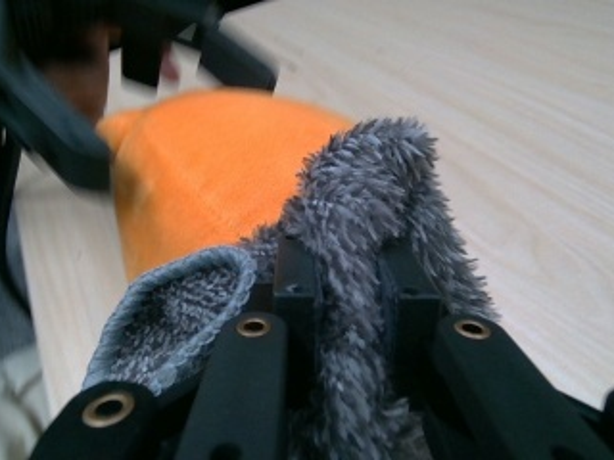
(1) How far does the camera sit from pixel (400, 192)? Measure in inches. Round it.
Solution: 4
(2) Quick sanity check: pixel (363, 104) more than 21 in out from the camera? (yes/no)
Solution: no
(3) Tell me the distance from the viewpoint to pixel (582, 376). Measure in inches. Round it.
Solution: 7
